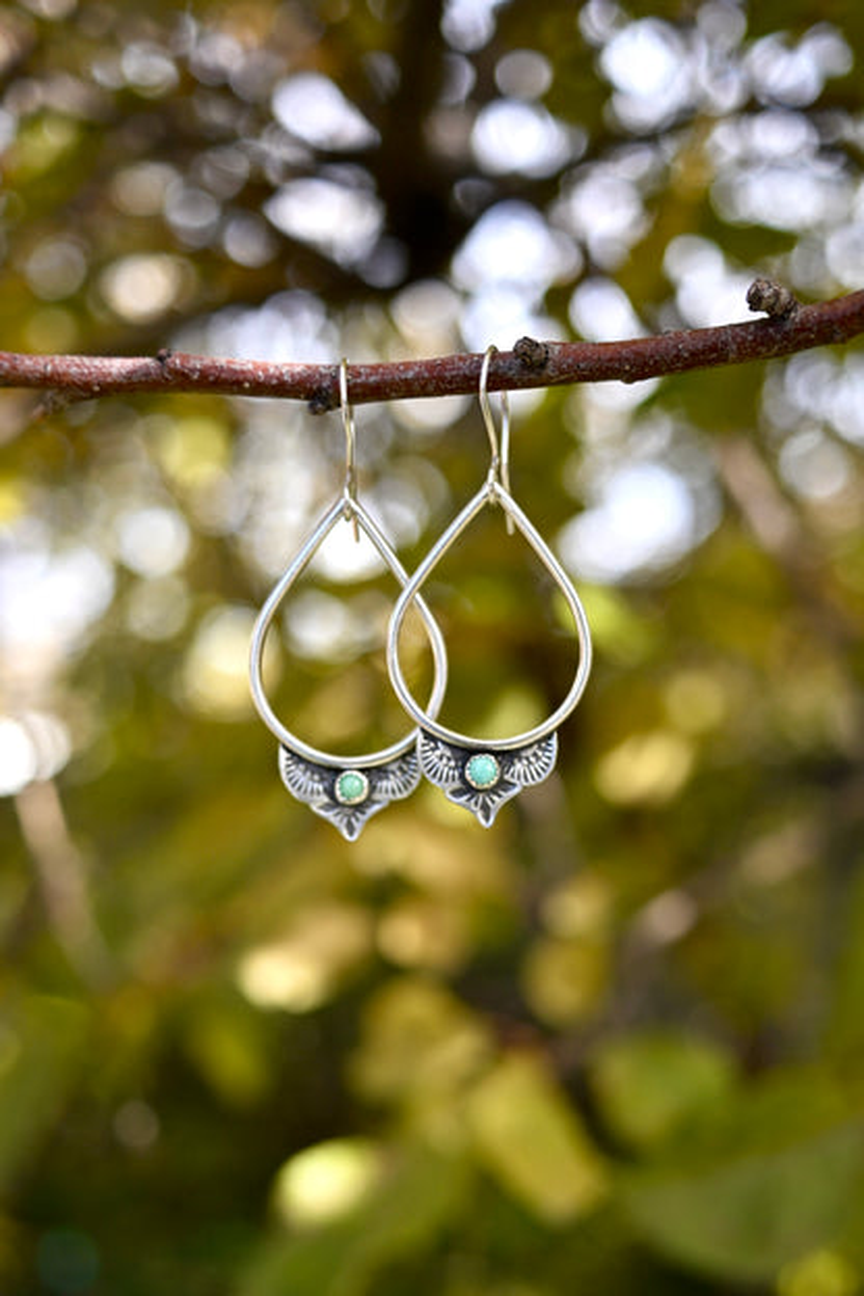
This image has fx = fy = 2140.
What depth does the camera see the earring hook at (493,435) at? A rough figure will do. Don't use digits.
Answer:
Nine inches.
